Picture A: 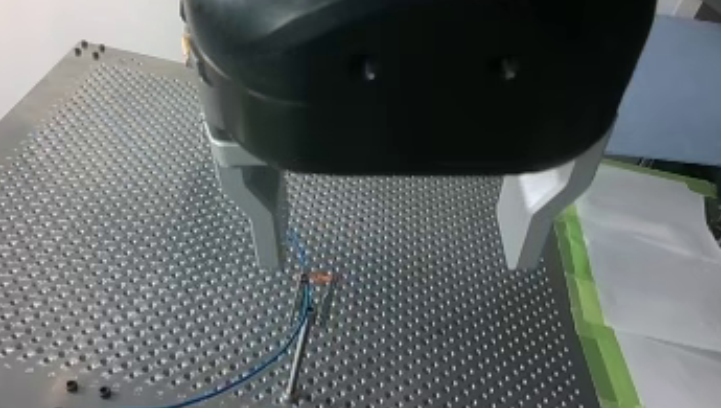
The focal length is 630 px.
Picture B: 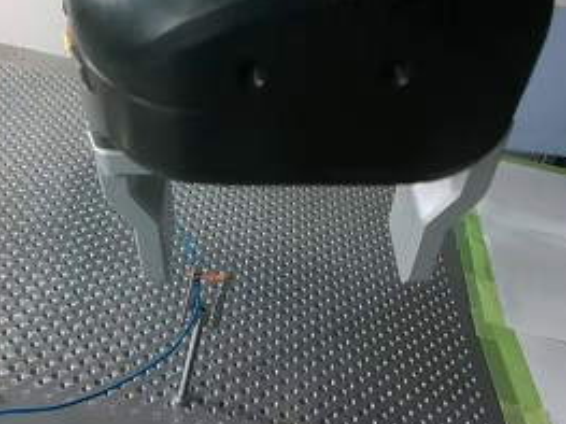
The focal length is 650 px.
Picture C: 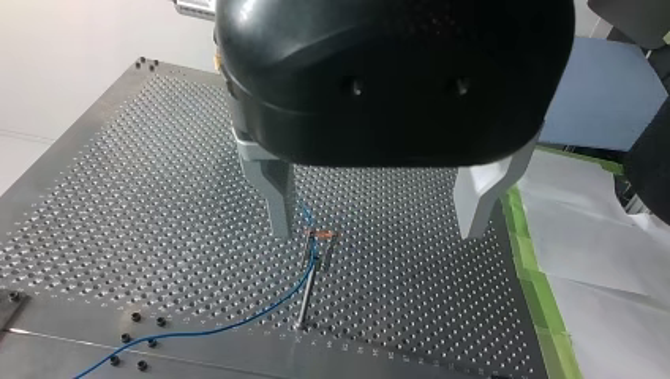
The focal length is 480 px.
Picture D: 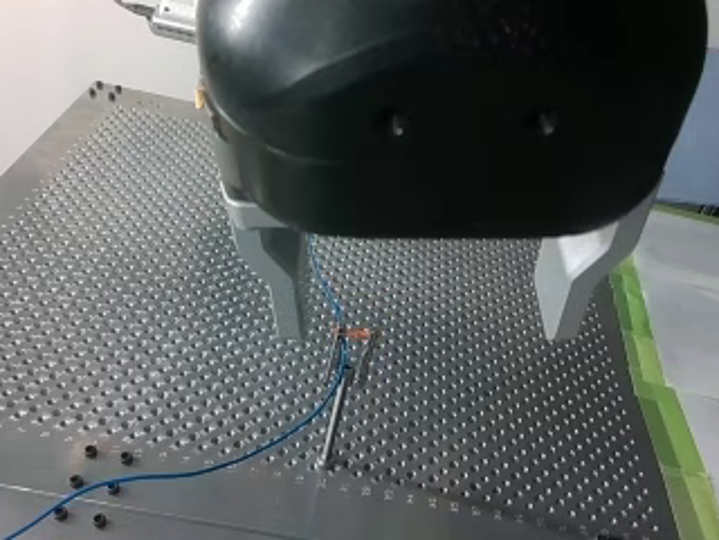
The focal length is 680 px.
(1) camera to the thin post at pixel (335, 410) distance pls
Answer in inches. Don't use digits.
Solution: twenty-three inches
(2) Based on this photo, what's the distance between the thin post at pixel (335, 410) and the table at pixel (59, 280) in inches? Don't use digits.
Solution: fourteen inches
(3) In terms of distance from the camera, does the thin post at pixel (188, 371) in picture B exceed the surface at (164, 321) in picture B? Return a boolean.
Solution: false
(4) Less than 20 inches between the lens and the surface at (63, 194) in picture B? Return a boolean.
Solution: false
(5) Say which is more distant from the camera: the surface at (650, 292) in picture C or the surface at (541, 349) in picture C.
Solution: the surface at (650, 292) in picture C
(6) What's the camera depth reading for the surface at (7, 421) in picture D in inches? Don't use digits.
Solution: twenty-three inches
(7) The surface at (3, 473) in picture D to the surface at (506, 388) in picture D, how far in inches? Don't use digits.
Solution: nineteen inches
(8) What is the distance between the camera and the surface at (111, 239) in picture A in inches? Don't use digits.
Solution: twenty-nine inches
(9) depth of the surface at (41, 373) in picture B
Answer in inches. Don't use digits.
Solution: twenty-three inches
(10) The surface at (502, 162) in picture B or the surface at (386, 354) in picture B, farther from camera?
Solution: the surface at (502, 162) in picture B
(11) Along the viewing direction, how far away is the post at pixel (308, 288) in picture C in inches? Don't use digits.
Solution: twenty-three inches
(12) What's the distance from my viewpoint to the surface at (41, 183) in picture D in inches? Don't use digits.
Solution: thirty-four inches
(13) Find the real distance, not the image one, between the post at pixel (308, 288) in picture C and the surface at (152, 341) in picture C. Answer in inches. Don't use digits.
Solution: eight inches
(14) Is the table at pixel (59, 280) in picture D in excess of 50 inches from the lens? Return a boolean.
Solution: false
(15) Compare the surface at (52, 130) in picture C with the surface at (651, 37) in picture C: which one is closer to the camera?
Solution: the surface at (651, 37) in picture C
